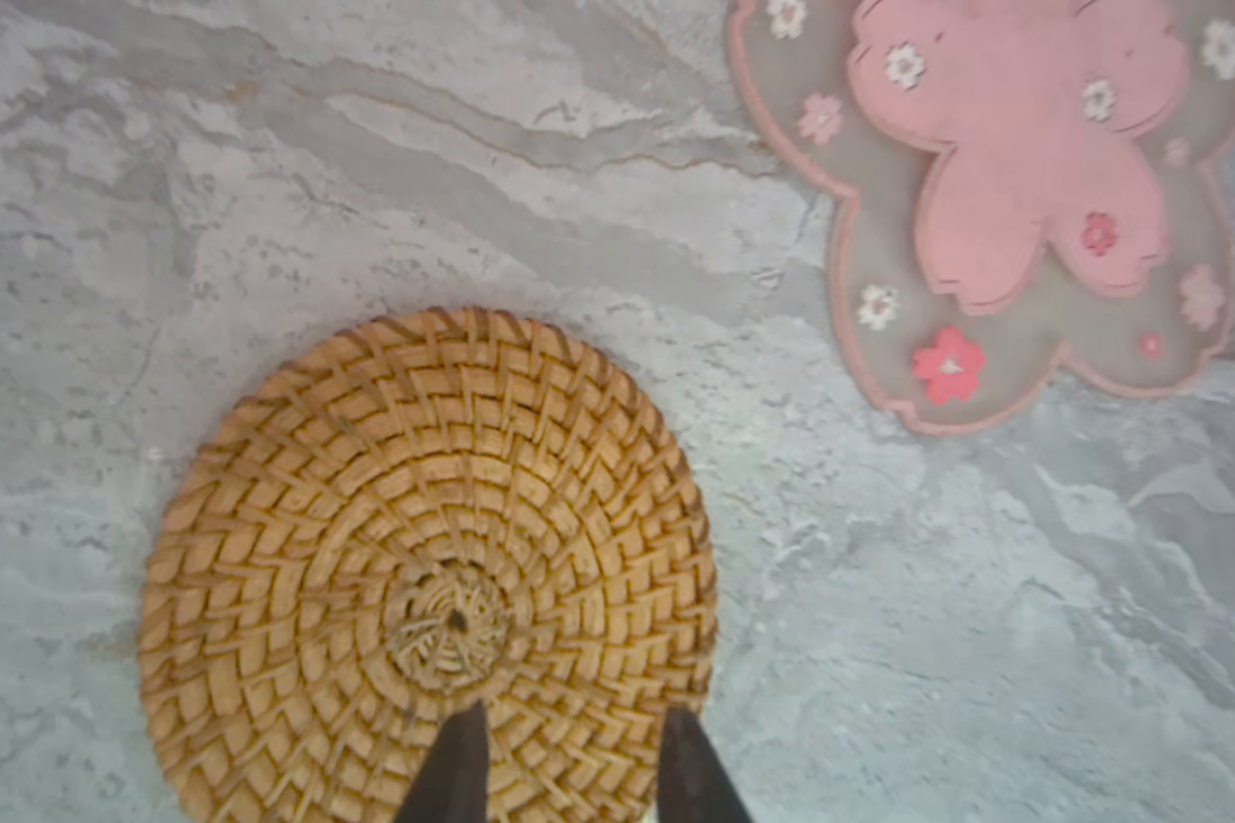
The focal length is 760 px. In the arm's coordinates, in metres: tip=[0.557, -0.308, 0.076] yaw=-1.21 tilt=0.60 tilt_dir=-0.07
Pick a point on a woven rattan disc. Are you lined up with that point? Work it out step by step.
Woven rattan disc: pixel (427, 602)
Spot straight below the gripper: (500, 616)
Offset right in the image ≈ -0.014 m
Offset up in the image ≈ 0.003 m
Image right, in the arm's axes = (cos(yaw), sin(yaw)) = (cos(-1.21), sin(-1.21)) = (0.353, -0.936)
Image up, in the arm's axes = (-sin(yaw), cos(yaw)) = (0.936, 0.353)
Move = offset right * image right + offset up * image up = -0.014 * (0.353, -0.936) + 0.003 * (0.936, 0.353) = (-0.002, 0.014) m
Goal = tip + move = (0.557, -0.308) + (-0.002, 0.014) = (0.555, -0.294) m
Length of the move = sqrt((-0.002)^2 + 0.014^2) = 0.014 m
Lined up (within 0.02 m)? 0.014 < 0.02, so yes
